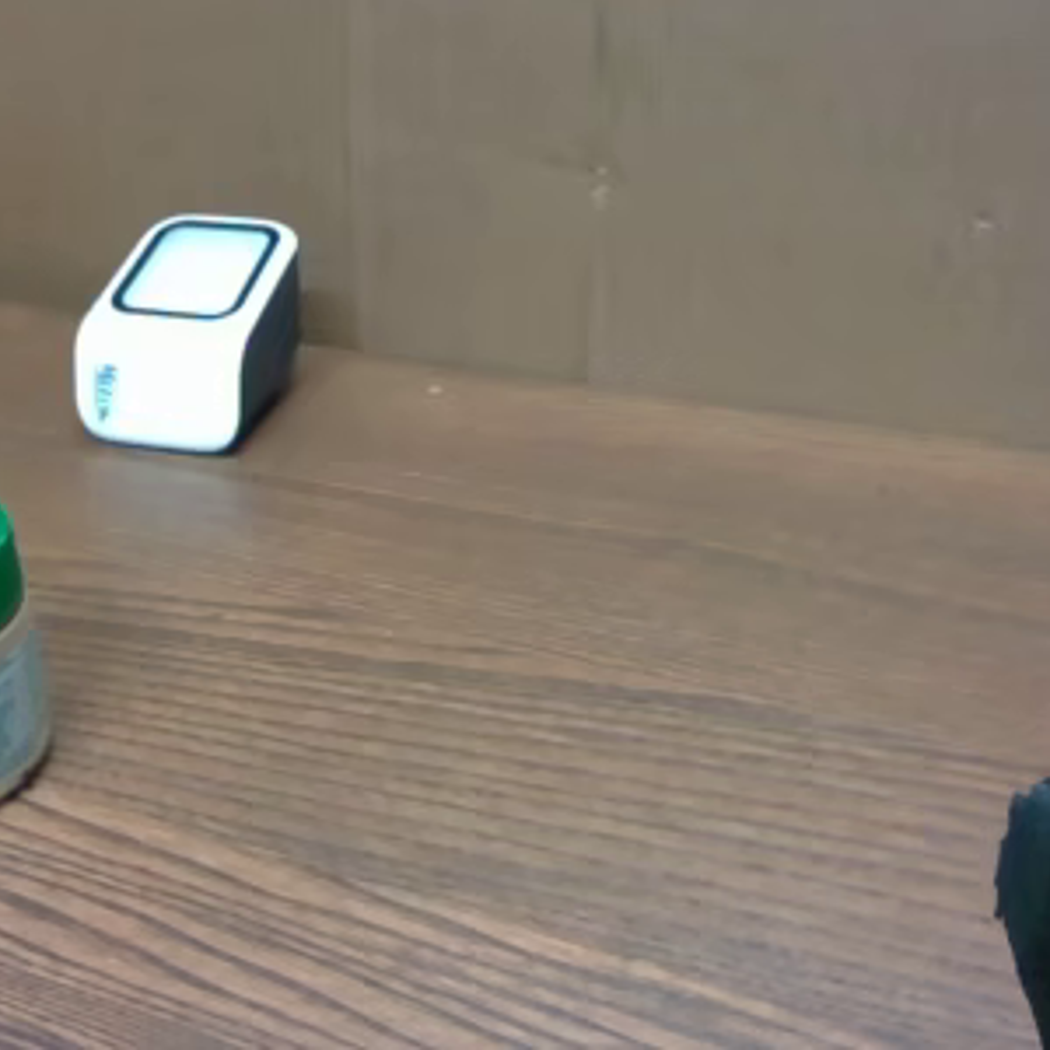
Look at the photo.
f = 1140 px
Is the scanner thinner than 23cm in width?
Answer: yep
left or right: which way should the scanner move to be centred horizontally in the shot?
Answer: right
